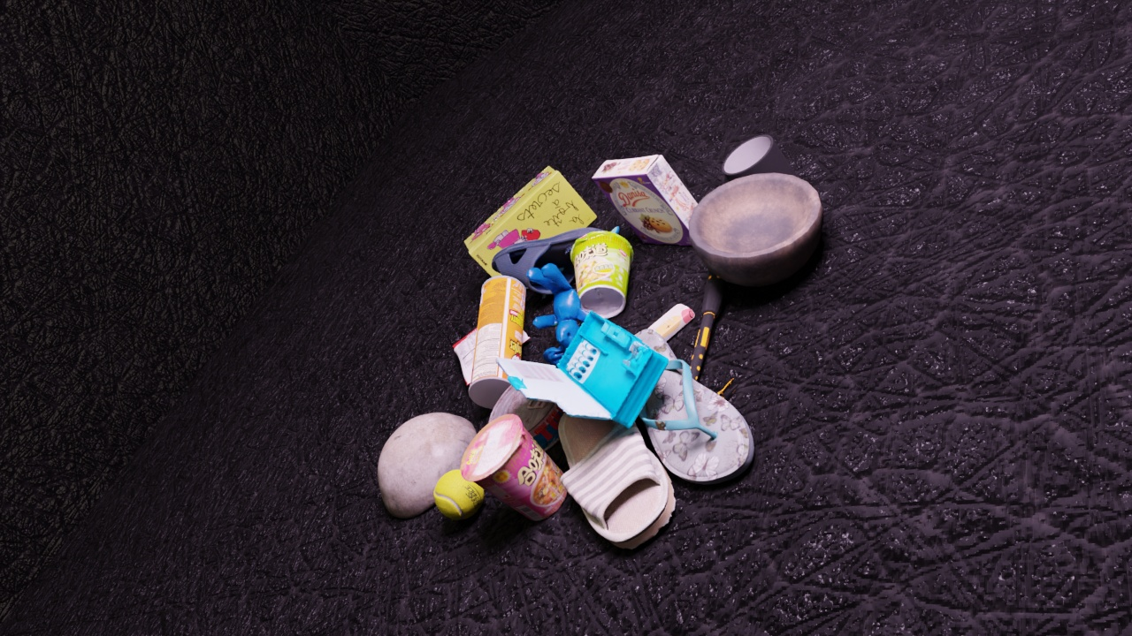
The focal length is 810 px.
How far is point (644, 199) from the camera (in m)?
1.195
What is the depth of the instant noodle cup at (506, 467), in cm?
98.5
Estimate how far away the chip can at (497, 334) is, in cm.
127.4
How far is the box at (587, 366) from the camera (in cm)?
99.3
